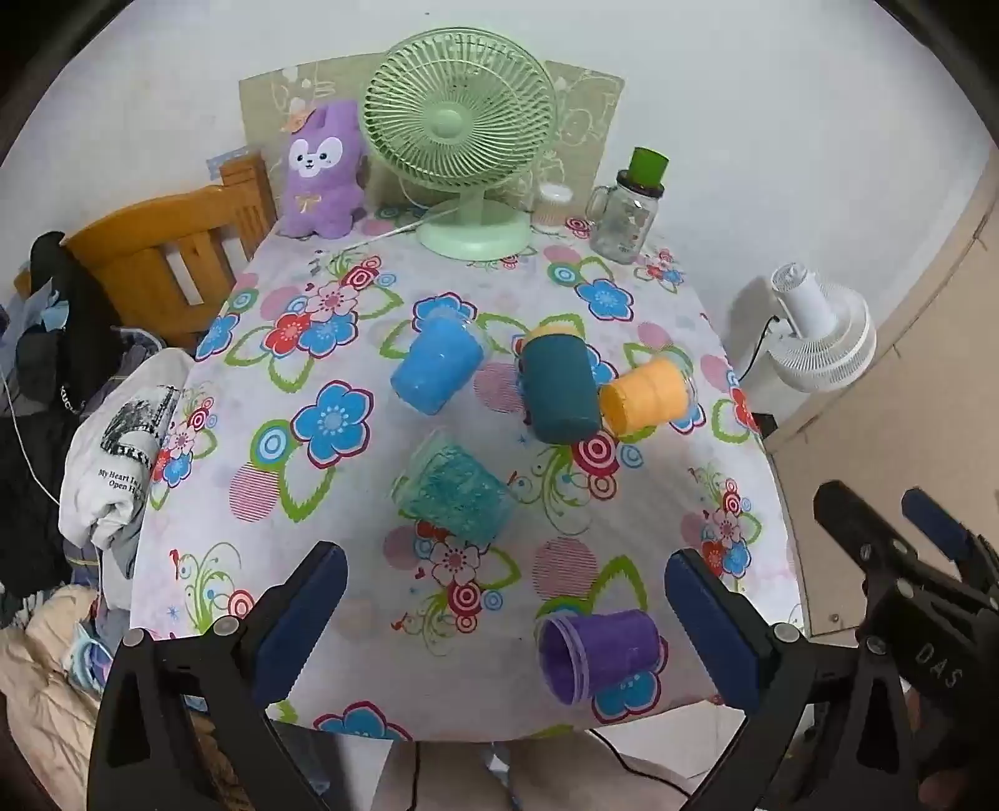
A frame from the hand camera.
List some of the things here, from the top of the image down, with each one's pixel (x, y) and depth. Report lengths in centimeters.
purple plush toy: [323, 192]; 42.8 cm
small white jar: [552, 201]; 50.5 cm
glass mason jar mug: [622, 214]; 47.1 cm
blue plastic cup: [448, 349]; 33.3 cm
orange plastic cup: [656, 392]; 34.1 cm
purple plastic cup: [580, 657]; 20.9 cm

